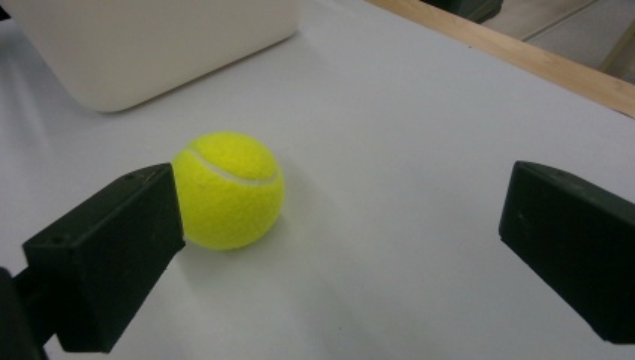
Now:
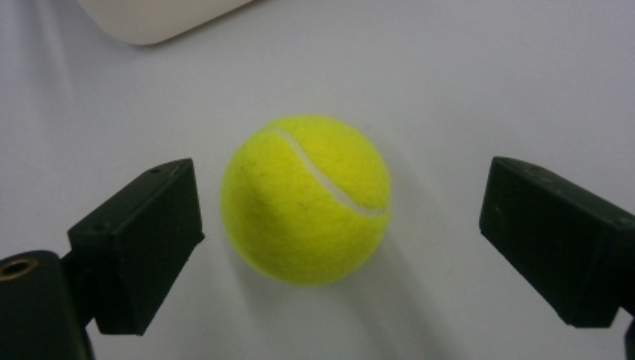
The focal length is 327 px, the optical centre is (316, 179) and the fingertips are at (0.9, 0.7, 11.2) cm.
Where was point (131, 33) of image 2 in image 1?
[100, 103]
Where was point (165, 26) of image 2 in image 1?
[130, 96]
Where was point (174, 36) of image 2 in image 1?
[137, 104]
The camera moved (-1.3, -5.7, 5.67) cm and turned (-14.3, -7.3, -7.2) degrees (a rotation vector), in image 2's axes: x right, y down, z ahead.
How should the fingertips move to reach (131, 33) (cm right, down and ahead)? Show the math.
Same point in image 1: (100, 103)
Lens distortion: small
With the camera's turn undone = (100, 103) rotated by (14.3, 7.3, 7.2) degrees = (154, -7)
Parallax in y = -7 - 33 = -40 px
Pixels from centre = -7 - 179 = -186 px
Depth = (focal length * move down - pixels from centre * move ahead) / parallax = (327 * (-5.7) - (-186) * 5.67) / (-40) = (-1863.9 - (-1054.62)) / (-40) = -809.28 / (-40) = 20.2 cm
Right of the camera: about -11.6 cm
Down from the camera: about -9.1 cm
From the fingertips = (right, down, depth) - fingertips = (-11.6, -9.1, 20.2) - (0.9, 0.7, 11.2) = (-12.5, -9.8, 9.0) cm
Would closing now pinch that exact spot? no
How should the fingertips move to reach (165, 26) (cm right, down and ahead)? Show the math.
Same point in image 1: (130, 96)
Lens distortion: small
With the camera's turn undone = (130, 96) rotated by (14.3, 7.3, 7.2) degrees = (183, -12)
Parallax in y = -12 - 26 = -38 px
Pixels from centre = -12 - 179 = -191 px
Depth = (focal length * move down - pixels from centre * move ahead) / parallax = (327 * (-5.7) - (-191) * 5.67) / (-38) = (-1863.9 - (-1082.97)) / (-38) = -780.93 / (-38) = 20.6 cm
Right of the camera: about -9.6 cm
Down from the camera: about -9.7 cm
From the fingertips = (right, down, depth) - fingertips = (-9.6, -9.7, 20.6) - (0.9, 0.7, 11.2) = (-10.5, -10.4, 9.4) cm
Would closing now pinch that exact spot? no
